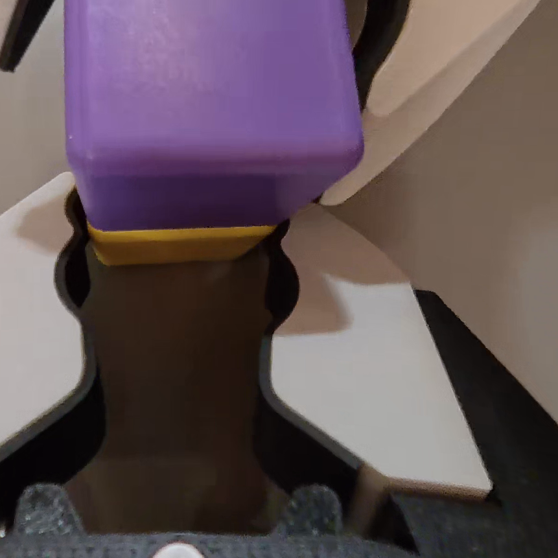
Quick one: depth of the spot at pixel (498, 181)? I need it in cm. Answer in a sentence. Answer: As far as I can tell, the spot at pixel (498, 181) is 18.0 centimeters from the camera.
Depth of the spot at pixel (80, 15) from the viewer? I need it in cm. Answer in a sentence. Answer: As far as I can tell, the spot at pixel (80, 15) is 6.4 centimeters from the camera.
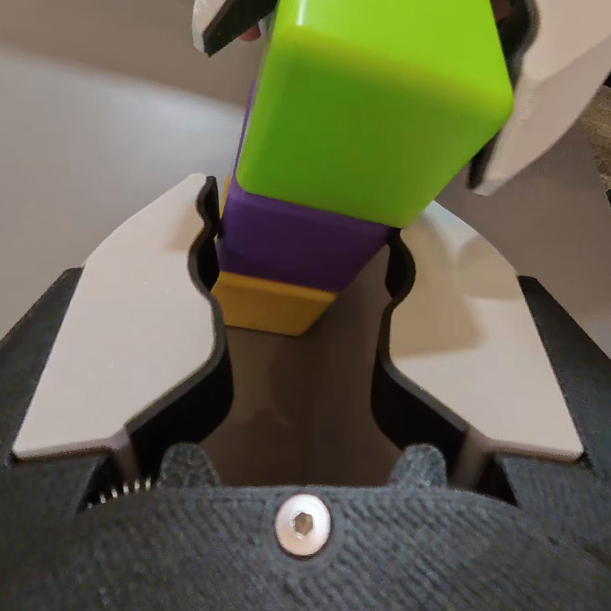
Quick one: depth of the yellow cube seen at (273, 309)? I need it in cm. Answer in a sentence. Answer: As far as I can tell, the yellow cube seen at (273, 309) is 15.1 centimeters from the camera.
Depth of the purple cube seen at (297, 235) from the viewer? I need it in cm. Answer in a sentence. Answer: As far as I can tell, the purple cube seen at (297, 235) is 10.9 centimeters from the camera.
